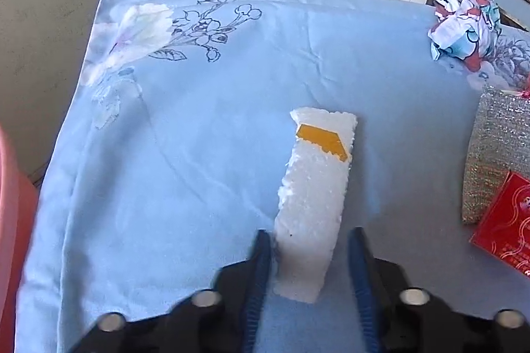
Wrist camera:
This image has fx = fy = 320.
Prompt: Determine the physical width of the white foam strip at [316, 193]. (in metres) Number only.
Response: 0.026

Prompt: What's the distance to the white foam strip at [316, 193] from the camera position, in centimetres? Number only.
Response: 13.1

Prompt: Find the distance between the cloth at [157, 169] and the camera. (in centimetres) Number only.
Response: 14.5

